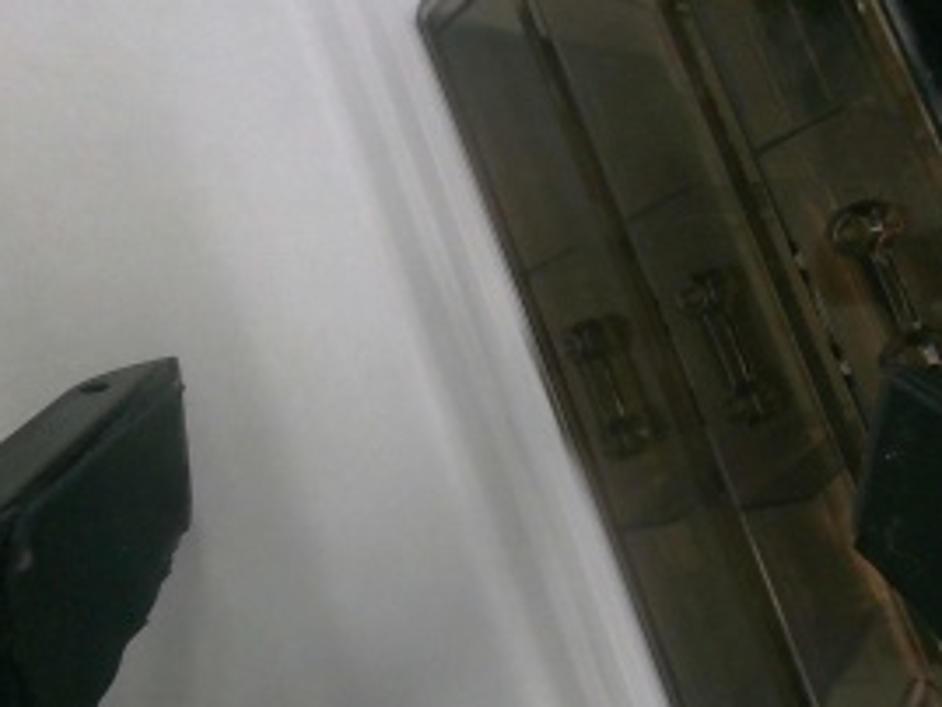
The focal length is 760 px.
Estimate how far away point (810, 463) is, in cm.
16.0
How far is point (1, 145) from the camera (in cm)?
13.2
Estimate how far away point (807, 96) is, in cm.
15.0
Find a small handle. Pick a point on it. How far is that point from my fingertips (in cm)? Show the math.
Where the fingertips would meet: at (503, 397), depth ~ 11.2 cm
Small handle: at (597, 334), depth ~ 19.2 cm
Ahead = object depth - fingertip depth = 19.2 - 11.2 = 8.0 cm
Right of the fingertips ~ 3.0 cm
Down from the fingertips ~ -1.1 cm
Distance = sqrt(ahead**2 + right**2 + down**2) = sqrt(8.0**2 + 3.0**2 + (-1.1)**2) = 8.6 cm
